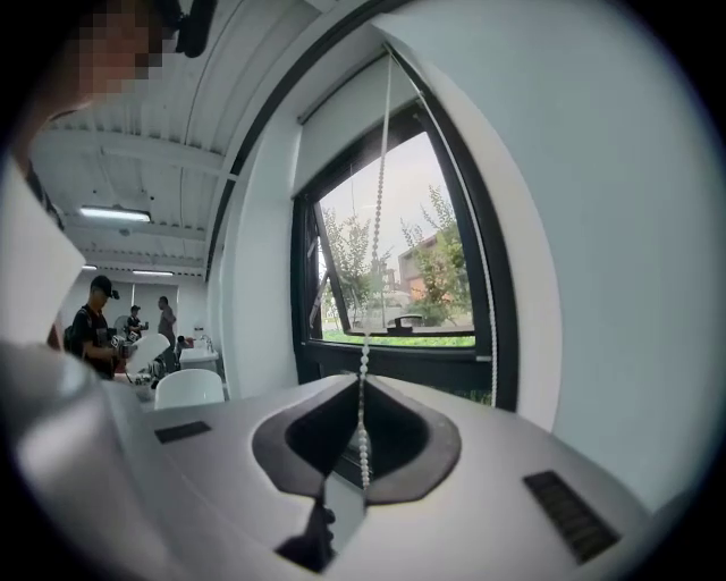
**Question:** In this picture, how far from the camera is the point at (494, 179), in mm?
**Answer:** 252 millimeters

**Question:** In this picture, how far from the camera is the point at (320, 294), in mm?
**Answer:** 840 millimeters

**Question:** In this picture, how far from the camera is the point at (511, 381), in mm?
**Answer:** 227 millimeters

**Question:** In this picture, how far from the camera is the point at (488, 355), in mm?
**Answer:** 286 millimeters

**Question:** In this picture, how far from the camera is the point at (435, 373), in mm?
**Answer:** 368 millimeters

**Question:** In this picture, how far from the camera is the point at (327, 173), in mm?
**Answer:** 668 millimeters

